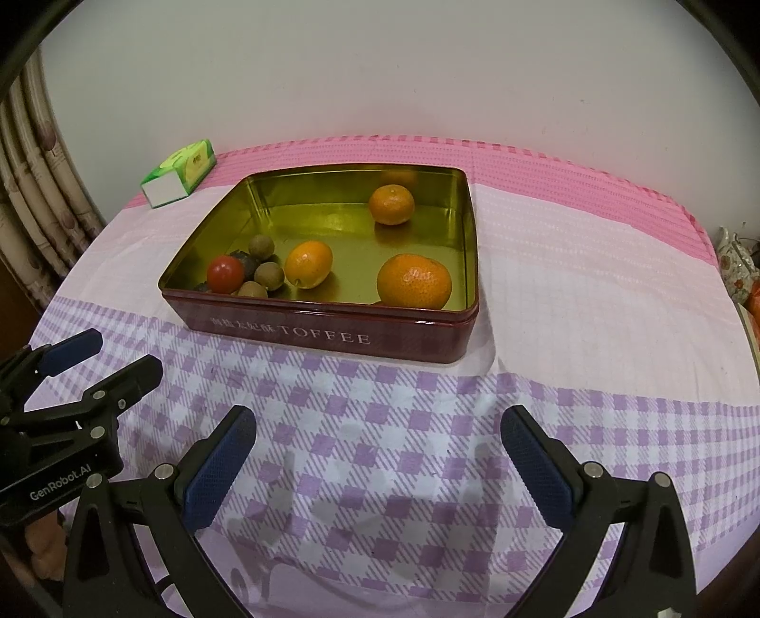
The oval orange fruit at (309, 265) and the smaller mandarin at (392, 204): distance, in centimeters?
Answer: 9.9 centimeters
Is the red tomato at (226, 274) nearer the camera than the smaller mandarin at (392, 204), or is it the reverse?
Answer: The red tomato
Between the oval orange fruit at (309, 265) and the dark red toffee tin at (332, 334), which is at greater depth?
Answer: The oval orange fruit
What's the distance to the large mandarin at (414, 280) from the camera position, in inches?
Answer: 5.9 inches
